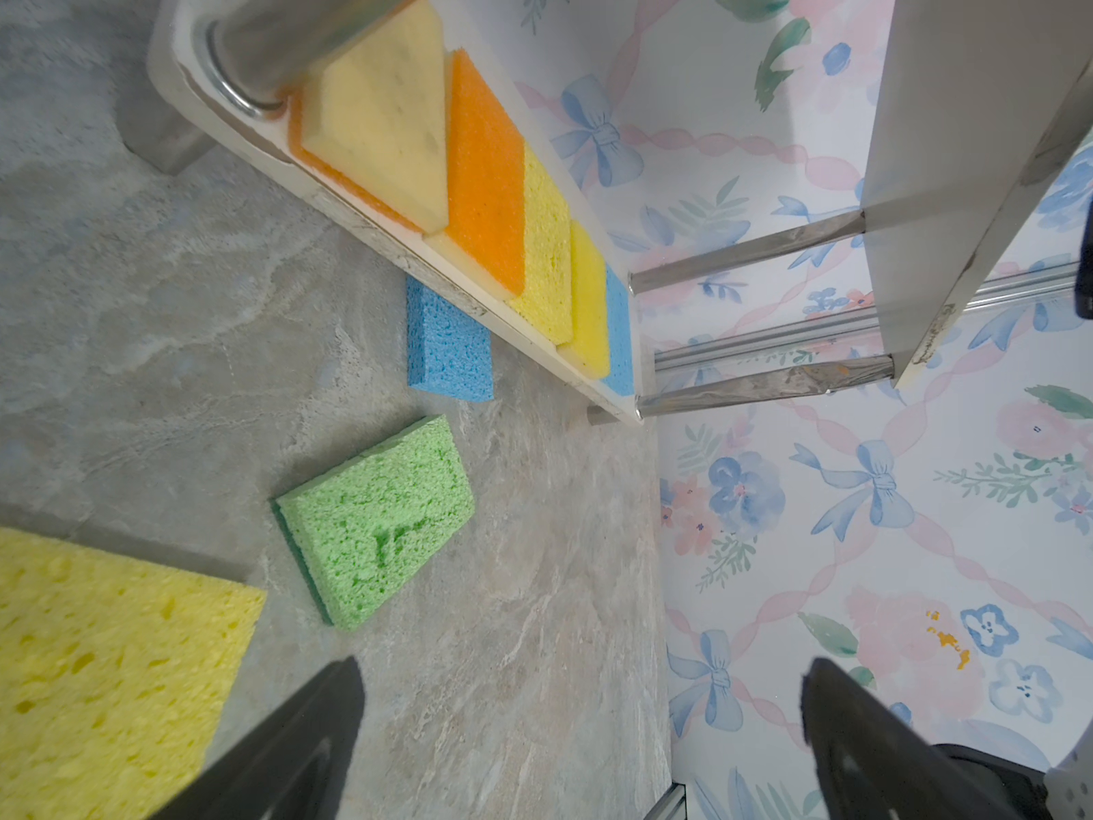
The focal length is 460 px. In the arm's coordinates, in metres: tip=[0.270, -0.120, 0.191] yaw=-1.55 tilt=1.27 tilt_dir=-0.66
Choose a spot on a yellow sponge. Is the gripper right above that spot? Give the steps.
Yellow sponge: at (585, 351)
Going straight down, the gripper lands at: (146, 661)
Gap right in the picture ≈ 0.212 m
Gap up in the picture ≈ 0.205 m
Picture right, in the arm's axes = (cos(yaw), sin(yaw)) = (cos(-1.55), sin(-1.55)) = (0.021, -1.000)
Picture up, in the arm's axes = (-sin(yaw), cos(yaw)) = (1.000, 0.021)
Move = gap right × picture right + gap up × picture up = 0.212 × (0.021, -1.000) + 0.205 × (1.000, 0.021) = (0.209, -0.208) m
Goal = tip + move = (0.270, -0.120) + (0.209, -0.208) = (0.479, -0.328) m
Distance to move = √(0.209² + (-0.208)²) = 0.295 m
Lined up (within 0.02 m)? 0.295 ≥ 0.02, so no
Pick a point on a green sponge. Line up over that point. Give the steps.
Green sponge: at (370, 519)
Going straight down, the gripper lands at: (146, 661)
Gap right in the picture ≈ 0.081 m
Gap up in the picture ≈ 0.059 m
Picture right, in the arm's axes = (cos(yaw), sin(yaw)) = (cos(-1.55), sin(-1.55)) = (0.021, -1.000)
Picture up, in the arm's axes = (-sin(yaw), cos(yaw)) = (1.000, 0.021)
Move = gap right × picture right + gap up × picture up = 0.081 × (0.021, -1.000) + 0.059 × (1.000, 0.021) = (0.061, -0.080) m
Goal = tip + move = (0.270, -0.120) + (0.061, -0.080) = (0.331, -0.200) m
Distance to move = √(0.061² + (-0.080)²) = 0.101 m
Lined up before the move (within 0.02 m)? 0.101 ≥ 0.02, so no
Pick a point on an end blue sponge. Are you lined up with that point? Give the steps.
End blue sponge: at (448, 339)
Going straight down, the gripper lands at: (146, 661)
Gap right in the picture ≈ 0.124 m
Gap up in the picture ≈ 0.186 m
Picture right, in the arm's axes = (cos(yaw), sin(yaw)) = (cos(-1.55), sin(-1.55)) = (0.021, -1.000)
Picture up, in the arm's axes = (-sin(yaw), cos(yaw)) = (1.000, 0.021)
Move = gap right × picture right + gap up × picture up = 0.124 × (0.021, -1.000) + 0.186 × (1.000, 0.021) = (0.189, -0.120) m
Goal = tip + move = (0.270, -0.120) + (0.189, -0.120) = (0.459, -0.240) m
Distance to move = √(0.189² + (-0.120)²) = 0.224 m
Lined up (within 0.02 m)? 0.224 ≥ 0.02, so no
